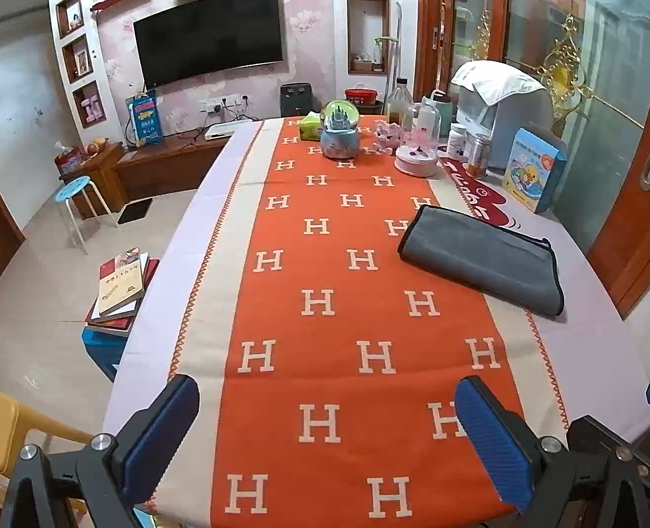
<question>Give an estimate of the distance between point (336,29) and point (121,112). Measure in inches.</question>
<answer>Around 73.8in, point to point.</answer>
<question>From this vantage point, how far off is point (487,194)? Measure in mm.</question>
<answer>Somewhere near 660mm.</answer>
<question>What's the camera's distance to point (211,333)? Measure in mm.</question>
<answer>402mm.</answer>
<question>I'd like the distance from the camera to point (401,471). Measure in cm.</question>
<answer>I'd estimate 26.4cm.</answer>
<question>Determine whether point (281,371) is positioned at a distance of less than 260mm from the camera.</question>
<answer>Nope.</answer>
